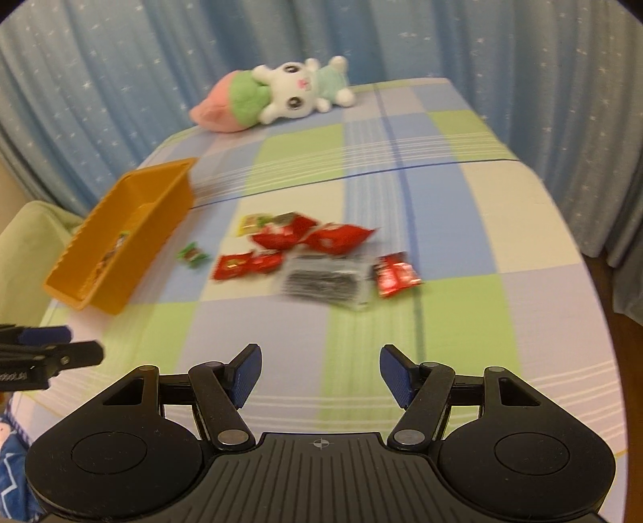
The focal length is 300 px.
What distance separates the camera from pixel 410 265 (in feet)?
0.794

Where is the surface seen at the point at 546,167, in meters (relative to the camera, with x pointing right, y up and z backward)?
(0.683, 0.336, -0.672)

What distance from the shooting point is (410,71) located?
59.2 cm

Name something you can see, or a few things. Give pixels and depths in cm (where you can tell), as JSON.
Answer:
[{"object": "red sachet", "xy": [396, 274], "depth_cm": 24.1}, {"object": "clear packet", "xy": [322, 282]}, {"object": "tray", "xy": [121, 250], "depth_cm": 29.8}, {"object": "star-printed curtain", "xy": [121, 81], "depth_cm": 63.8}]

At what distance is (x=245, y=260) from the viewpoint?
300 millimetres

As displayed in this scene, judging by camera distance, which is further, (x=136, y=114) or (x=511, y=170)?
(x=136, y=114)

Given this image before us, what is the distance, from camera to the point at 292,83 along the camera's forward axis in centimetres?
47.6

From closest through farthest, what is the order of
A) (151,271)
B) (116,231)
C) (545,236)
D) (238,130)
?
(545,236) → (151,271) → (116,231) → (238,130)

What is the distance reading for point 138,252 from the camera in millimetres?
338

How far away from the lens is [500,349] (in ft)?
0.626

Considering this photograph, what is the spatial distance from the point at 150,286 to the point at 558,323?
441 mm

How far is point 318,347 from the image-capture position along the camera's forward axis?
9.28 inches

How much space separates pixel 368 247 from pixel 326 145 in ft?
0.764

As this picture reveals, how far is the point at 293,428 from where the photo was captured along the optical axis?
19.9 cm

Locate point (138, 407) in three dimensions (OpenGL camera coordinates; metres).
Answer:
(-0.046, -0.032, -0.060)

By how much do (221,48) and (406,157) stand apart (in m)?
0.663

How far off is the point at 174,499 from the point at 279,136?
0.552 m

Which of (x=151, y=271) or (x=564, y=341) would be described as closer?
(x=564, y=341)
